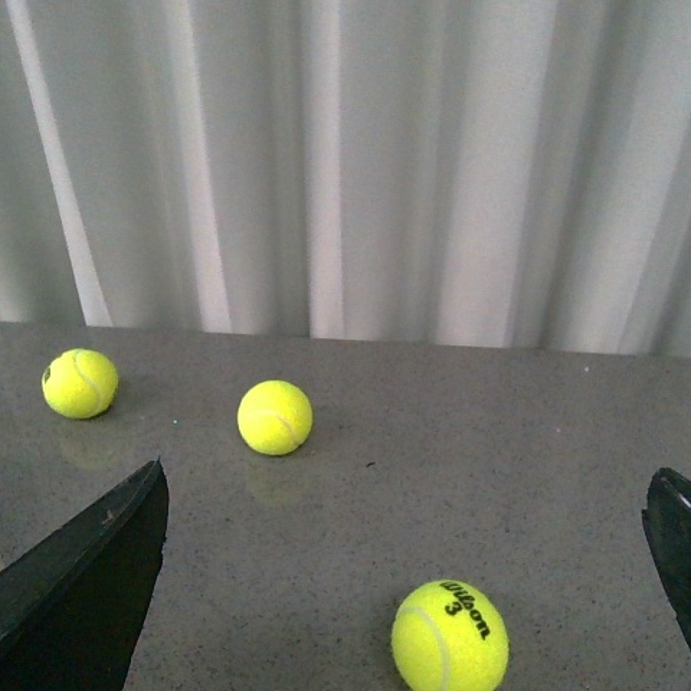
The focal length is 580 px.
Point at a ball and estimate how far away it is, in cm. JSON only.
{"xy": [451, 641], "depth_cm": 31.5}
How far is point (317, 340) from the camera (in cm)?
72.9
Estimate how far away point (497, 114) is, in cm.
58.8
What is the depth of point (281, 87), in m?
0.600
